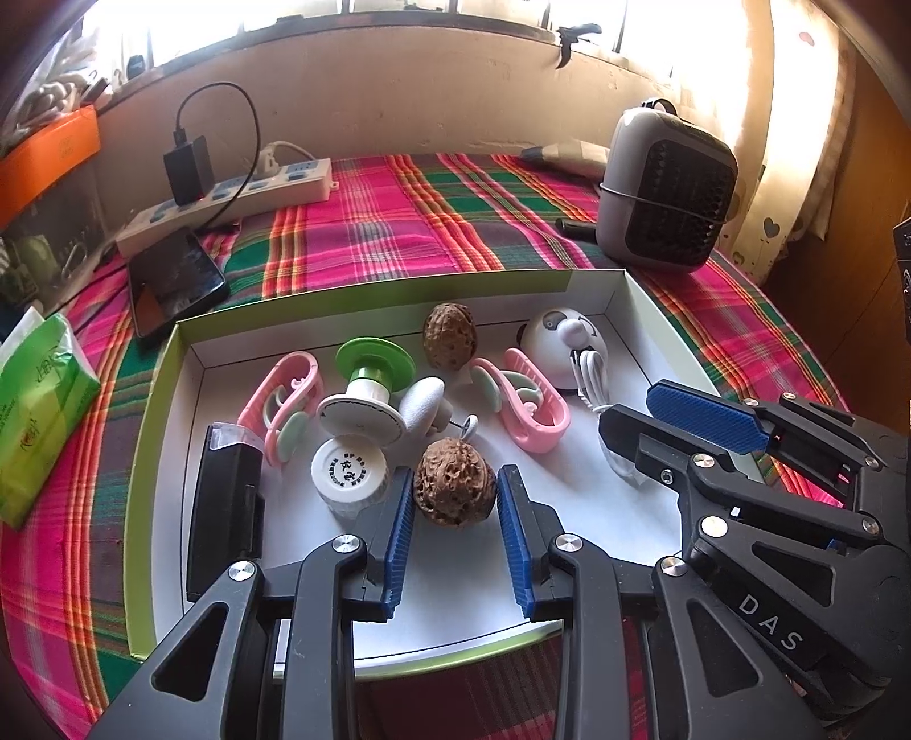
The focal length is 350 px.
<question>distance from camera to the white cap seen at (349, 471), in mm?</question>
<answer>112 mm or so.</answer>
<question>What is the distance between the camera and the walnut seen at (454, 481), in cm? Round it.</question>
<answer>Looks like 10 cm.</answer>
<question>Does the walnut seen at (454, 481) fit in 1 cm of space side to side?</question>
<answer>no</answer>
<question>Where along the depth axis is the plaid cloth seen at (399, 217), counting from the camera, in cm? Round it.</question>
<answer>About 26 cm from the camera.</answer>
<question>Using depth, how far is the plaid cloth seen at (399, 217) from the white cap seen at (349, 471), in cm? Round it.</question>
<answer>Around 23 cm.</answer>
